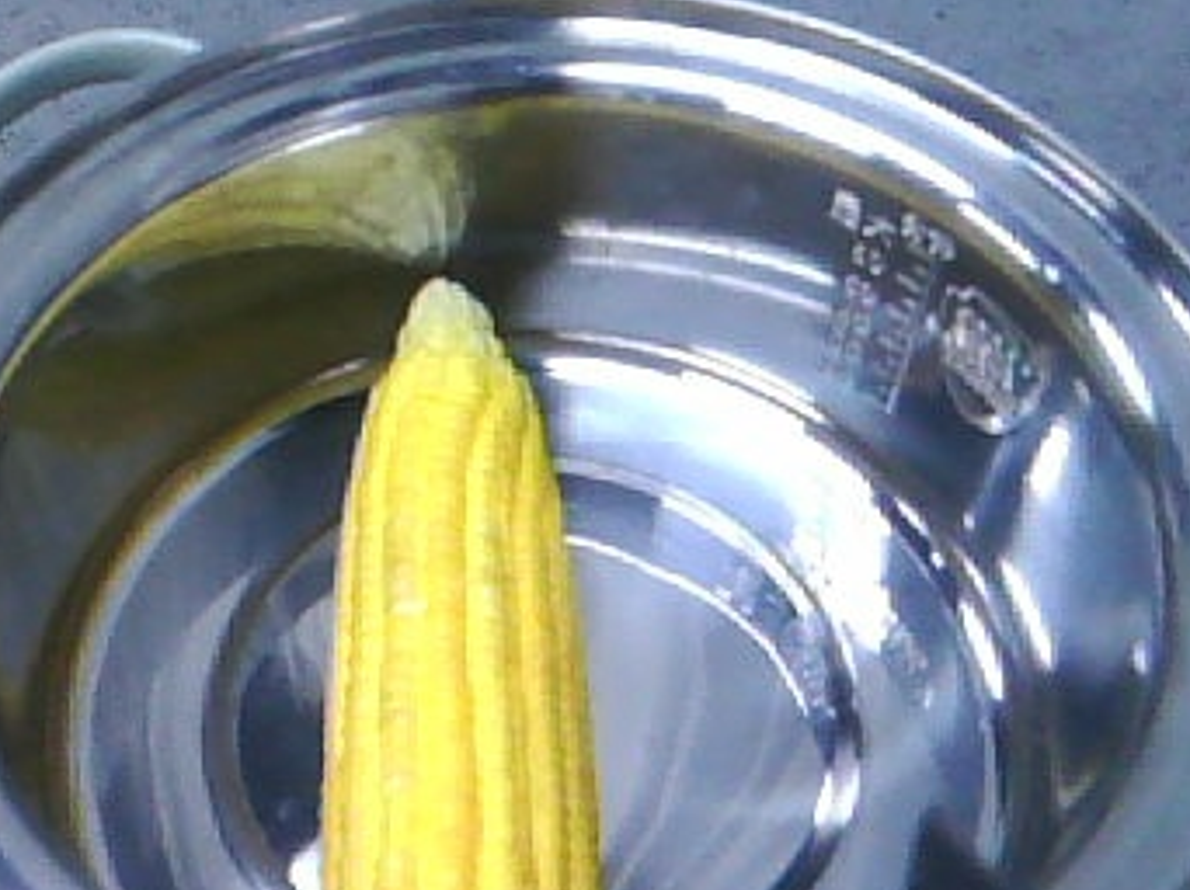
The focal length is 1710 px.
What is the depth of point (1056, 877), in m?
0.245
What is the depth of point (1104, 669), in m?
0.289
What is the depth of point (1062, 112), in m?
0.512
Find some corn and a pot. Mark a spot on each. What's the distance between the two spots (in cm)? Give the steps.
Corn: pixel (461, 690), depth ≈ 30.0 cm
Pot: pixel (739, 704), depth ≈ 36.0 cm
Gap in the image plane ≈ 6.2 cm
Depth gap = 36.0 - 30.0 = 6.0 cm
Total distance = √(gap in the image plane² + depth gap²) = √(6.2² + 6.0²) = 8.6 cm
